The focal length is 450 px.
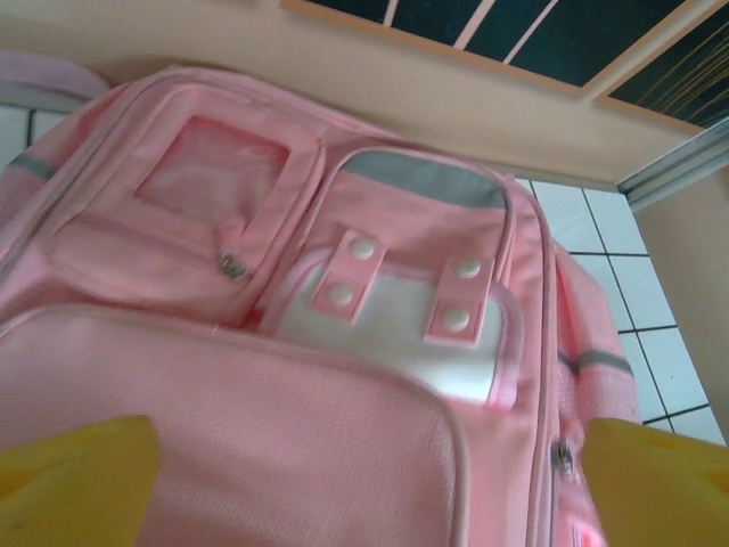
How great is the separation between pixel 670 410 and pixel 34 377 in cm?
60.1

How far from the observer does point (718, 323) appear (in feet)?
1.929

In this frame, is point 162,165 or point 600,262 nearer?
point 162,165

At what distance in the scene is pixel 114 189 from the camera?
244mm

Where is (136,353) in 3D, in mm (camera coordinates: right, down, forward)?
(-103, 35, 203)

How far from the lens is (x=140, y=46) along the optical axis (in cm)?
31.7

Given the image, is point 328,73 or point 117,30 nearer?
point 117,30

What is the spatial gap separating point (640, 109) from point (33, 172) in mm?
583

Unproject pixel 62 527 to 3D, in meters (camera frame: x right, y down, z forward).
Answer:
(-0.045, 0.037, 0.066)

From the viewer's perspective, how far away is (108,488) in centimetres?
7.8

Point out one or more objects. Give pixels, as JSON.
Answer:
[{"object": "white panel", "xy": [400, 331]}]

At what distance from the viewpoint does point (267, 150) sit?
30.3cm

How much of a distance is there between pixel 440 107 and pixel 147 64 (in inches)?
10.27

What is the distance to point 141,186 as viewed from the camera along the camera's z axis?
0.826ft

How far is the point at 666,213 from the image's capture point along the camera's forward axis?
0.653 metres

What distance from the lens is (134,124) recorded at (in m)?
0.268

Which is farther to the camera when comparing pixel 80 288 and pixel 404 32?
pixel 404 32

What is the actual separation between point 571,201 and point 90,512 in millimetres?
610
